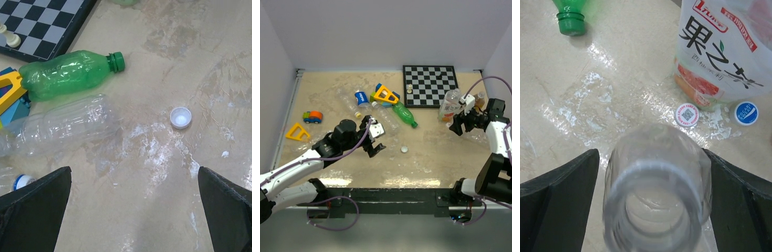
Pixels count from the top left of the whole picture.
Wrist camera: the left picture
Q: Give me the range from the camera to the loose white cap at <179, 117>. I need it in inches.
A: 12.7
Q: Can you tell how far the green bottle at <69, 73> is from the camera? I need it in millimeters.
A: 332
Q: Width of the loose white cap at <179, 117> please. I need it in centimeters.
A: 3.2
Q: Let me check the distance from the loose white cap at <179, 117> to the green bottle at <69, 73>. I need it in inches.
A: 7.1
